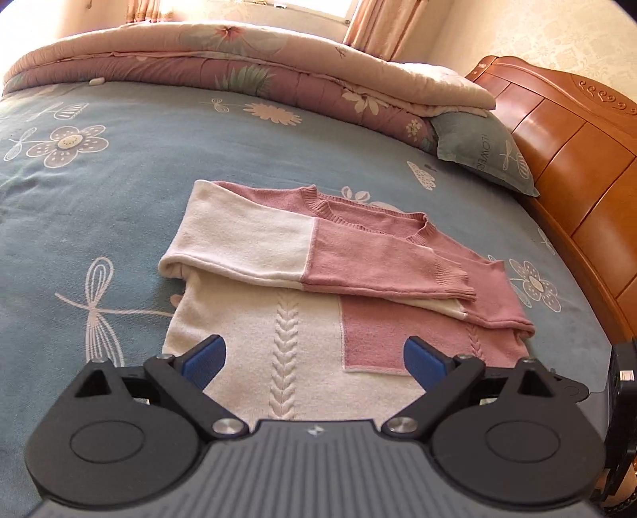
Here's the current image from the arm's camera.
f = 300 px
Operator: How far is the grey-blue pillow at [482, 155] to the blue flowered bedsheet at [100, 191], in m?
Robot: 0.928
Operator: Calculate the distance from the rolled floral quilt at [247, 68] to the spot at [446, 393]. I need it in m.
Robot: 0.881
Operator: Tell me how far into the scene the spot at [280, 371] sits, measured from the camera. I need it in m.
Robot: 0.223
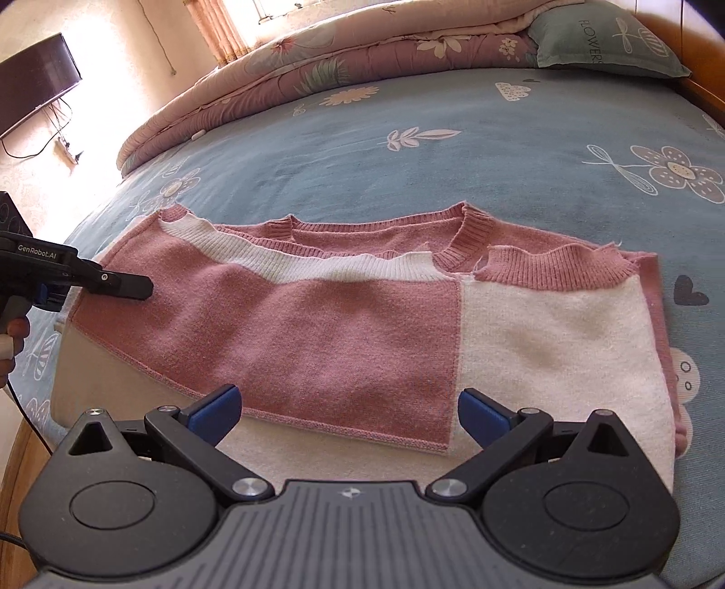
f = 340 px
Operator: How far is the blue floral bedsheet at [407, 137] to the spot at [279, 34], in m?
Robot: 2.305
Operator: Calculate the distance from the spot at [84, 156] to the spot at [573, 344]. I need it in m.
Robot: 2.234
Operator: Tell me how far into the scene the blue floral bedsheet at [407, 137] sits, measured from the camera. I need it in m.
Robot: 0.452
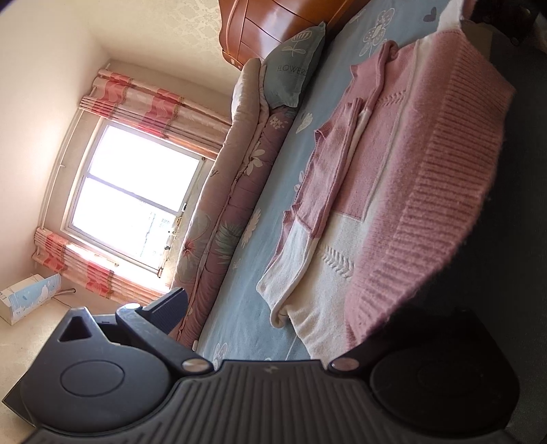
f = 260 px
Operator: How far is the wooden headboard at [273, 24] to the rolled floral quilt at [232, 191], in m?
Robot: 0.854
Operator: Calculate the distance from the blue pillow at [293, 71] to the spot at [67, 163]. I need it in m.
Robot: 2.709
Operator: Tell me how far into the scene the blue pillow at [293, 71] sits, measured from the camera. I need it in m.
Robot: 0.822
